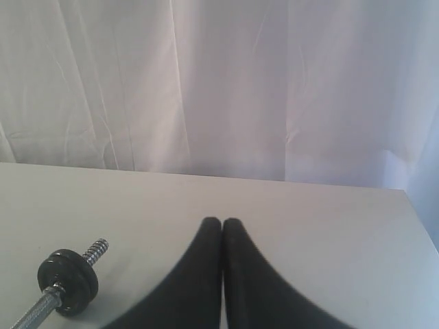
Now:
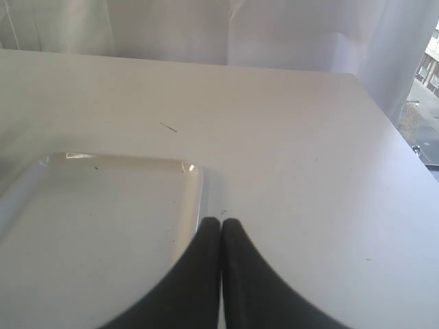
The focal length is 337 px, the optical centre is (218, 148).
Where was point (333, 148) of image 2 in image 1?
[382, 284]
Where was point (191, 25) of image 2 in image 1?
[254, 148]
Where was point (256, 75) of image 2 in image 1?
[311, 190]
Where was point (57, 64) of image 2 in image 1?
[147, 183]
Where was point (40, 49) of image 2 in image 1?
[134, 165]
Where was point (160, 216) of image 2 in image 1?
out of view
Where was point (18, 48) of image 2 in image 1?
[117, 165]
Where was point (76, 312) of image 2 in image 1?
out of view
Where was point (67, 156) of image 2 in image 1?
hidden
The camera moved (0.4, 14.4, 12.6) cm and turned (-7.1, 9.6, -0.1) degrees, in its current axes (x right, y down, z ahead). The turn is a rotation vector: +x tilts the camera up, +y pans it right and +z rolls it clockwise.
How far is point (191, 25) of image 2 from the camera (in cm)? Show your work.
Same point in image 1: (254, 148)
Lens distortion: small
Corrected for the turn = (254, 148) rotated by (7.1, -9.6, 0.1) degrees = (197, 106)
Disparity in y = 106 - 25 = 81 px
Pixels from centre = 106 - 148 = -42 px
Depth = (focal length * move down - pixels from centre * move ahead) / disparity = (337 * 14.4 - (-42) * 12.6) / 81 = (4852.8 - (-529.2)) / 81 = 5382 / 81 = 66.4 cm
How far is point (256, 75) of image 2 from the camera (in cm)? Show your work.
Same point in image 1: (311, 190)
Lens distortion: small
Corrected for the turn = (311, 190) rotated by (7.1, -9.6, 0.1) degrees = (252, 147)
Disparity in y = 147 - 75 = 72 px
Pixels from centre = 147 - 148 = -1 px
Depth = (focal length * move down - pixels from centre * move ahead) / disparity = (337 * 14.4 - (-1) * 12.6) / 72 = (4852.8 - (-12.6)) / 72 = 4865.4 / 72 = 67.6 cm
